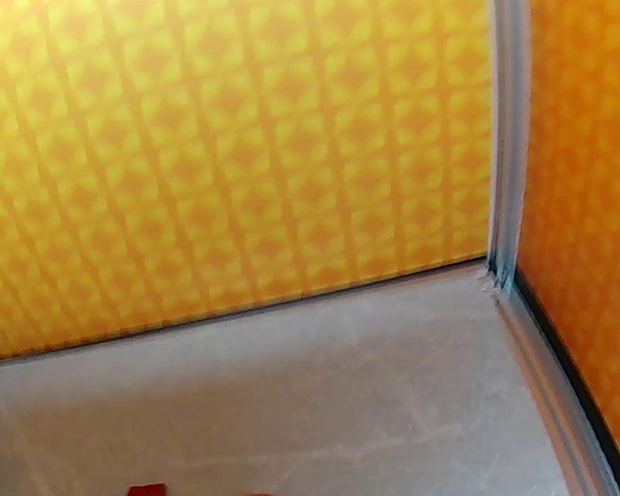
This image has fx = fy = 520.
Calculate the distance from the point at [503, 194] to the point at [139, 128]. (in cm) 50.1cm
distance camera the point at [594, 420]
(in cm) 54.7cm
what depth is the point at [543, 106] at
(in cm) 57.4cm
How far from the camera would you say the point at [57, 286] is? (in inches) 28.1in
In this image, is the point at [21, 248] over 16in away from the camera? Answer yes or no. yes
